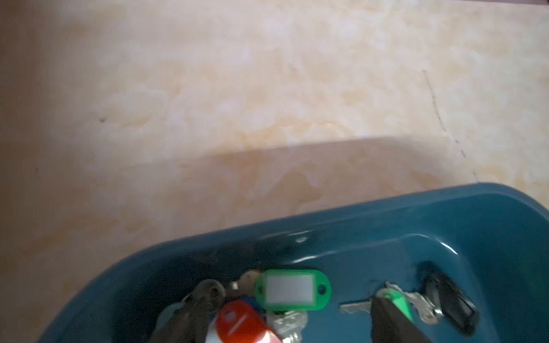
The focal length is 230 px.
The point at x=486, y=117 or the red-tagged key near x=252, y=340: which one is farther away from the camera?
The point at x=486, y=117.
I want to know how far the red-tagged key near x=252, y=340 is from the point at x=486, y=117. A rough figure will do.
0.28 m.
Estimate the real-world distance between the point at x=189, y=152 and the point at x=349, y=48. A rough figure will do.
0.18 m.
Is the point at x=274, y=161 located more distant from the camera compared to the point at x=491, y=142? (yes/no)
No.
how far the point at x=203, y=127 from the point at x=231, y=186
A rough figure will do.
0.05 m.
